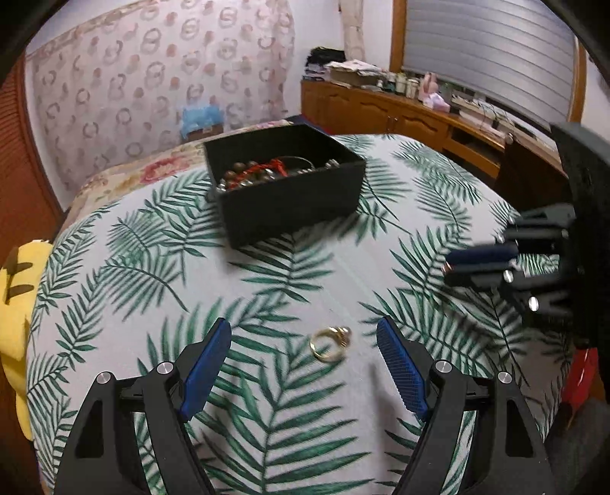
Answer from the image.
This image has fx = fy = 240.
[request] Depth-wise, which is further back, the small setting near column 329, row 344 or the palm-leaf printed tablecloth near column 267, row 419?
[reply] small setting
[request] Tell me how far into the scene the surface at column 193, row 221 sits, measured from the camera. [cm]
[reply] 21.5
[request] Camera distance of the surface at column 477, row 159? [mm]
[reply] 882
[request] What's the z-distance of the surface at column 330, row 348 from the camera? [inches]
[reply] 5.4
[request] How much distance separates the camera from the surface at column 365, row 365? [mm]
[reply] 130
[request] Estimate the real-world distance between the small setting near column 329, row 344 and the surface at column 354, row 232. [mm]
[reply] 107
